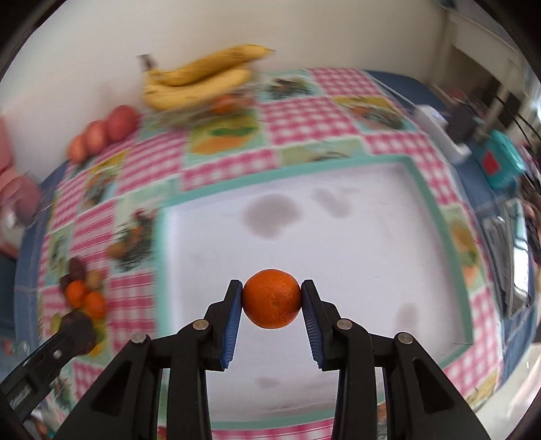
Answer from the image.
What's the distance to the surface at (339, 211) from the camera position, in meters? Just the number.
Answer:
0.208
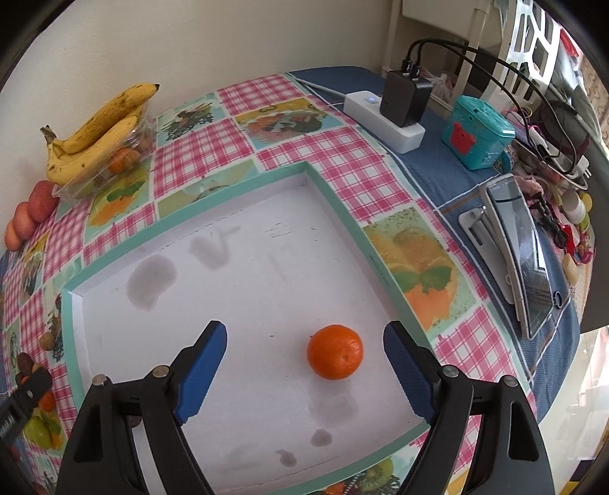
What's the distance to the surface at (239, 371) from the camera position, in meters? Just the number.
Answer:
0.152
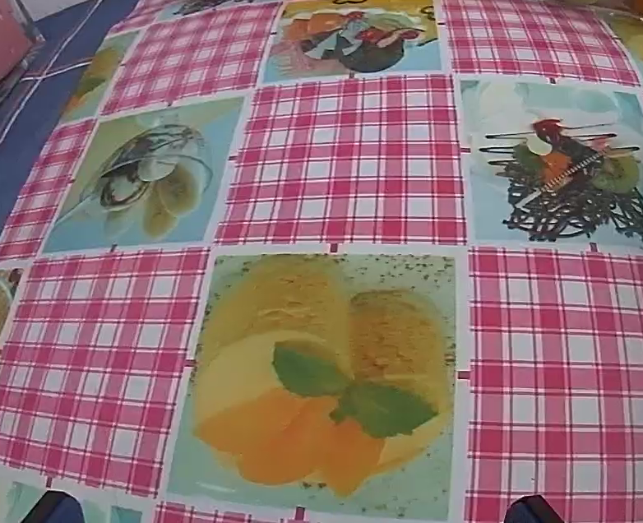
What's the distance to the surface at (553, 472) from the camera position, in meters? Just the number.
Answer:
0.165
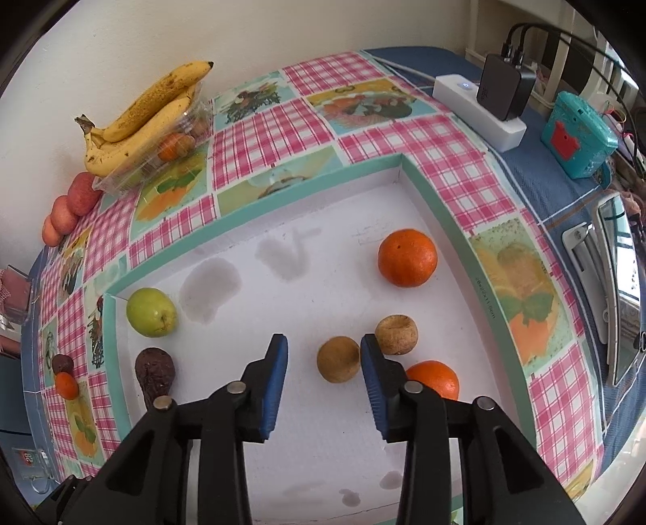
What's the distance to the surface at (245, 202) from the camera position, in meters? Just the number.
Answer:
0.198
